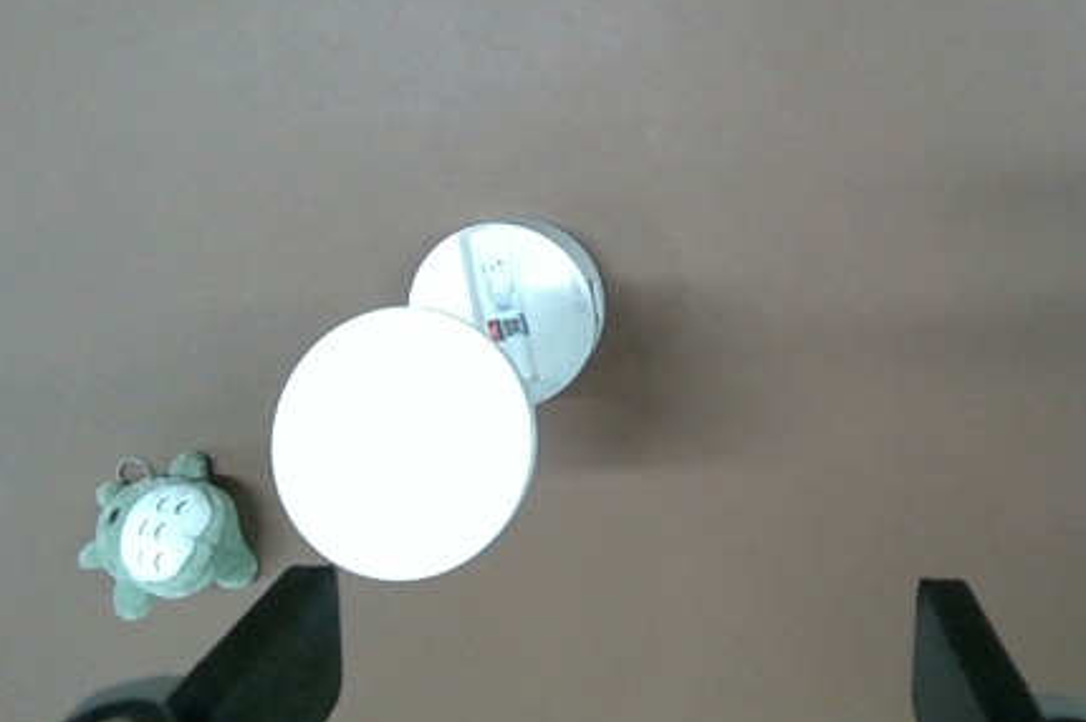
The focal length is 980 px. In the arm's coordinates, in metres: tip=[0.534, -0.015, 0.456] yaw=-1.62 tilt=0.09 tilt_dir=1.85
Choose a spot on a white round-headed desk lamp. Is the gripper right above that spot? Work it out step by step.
White round-headed desk lamp: pixel (420, 417)
Spot straight below the gripper: (736, 275)
Gap right in the picture ≈ -0.130 m
Gap up in the picture ≈ -0.032 m
Picture right, in the arm's axes = (cos(yaw), sin(yaw)) = (cos(-1.62), sin(-1.62)) = (-0.049, -0.999)
Picture up, in the arm's axes = (-sin(yaw), cos(yaw)) = (0.999, -0.049)
Move = gap right * picture right + gap up * picture up = -0.130 * (-0.049, -0.999) + (-0.032) * (0.999, -0.049) = (-0.026, 0.131) m
New position = tip + move = (0.534, -0.015) + (-0.026, 0.131) = (0.508, 0.116) m
Distance to move = sqrt((-0.026)^2 + 0.131^2) = 0.134 m
Lined up (within 0.02 m)? 0.134 >= 0.02, so no
